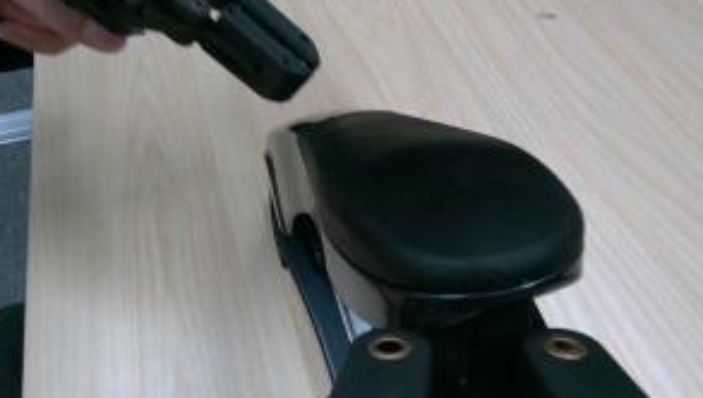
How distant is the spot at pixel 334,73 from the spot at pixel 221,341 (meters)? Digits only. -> 0.206
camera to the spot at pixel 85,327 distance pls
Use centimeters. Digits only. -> 26.6
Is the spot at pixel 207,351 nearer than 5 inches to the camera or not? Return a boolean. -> False
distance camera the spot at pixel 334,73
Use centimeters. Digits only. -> 37.8
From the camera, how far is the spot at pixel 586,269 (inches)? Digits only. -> 10.6
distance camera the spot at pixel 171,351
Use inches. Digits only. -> 10.0
